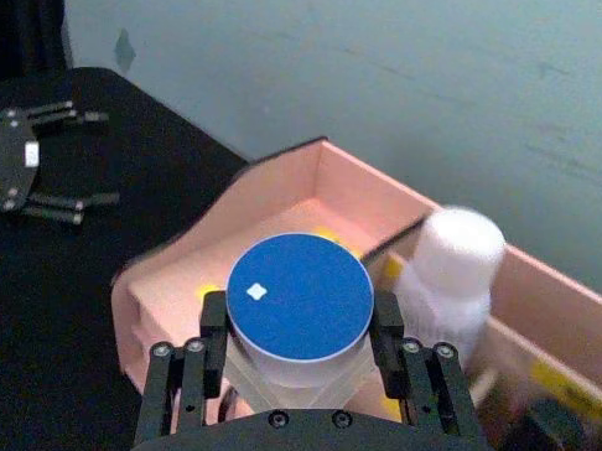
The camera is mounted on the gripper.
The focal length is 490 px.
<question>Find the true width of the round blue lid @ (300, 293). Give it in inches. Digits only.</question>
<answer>1.8</answer>
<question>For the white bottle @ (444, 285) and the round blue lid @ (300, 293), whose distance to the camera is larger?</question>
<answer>white bottle</answer>
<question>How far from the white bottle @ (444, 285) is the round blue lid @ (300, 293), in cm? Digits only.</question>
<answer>9.3</answer>
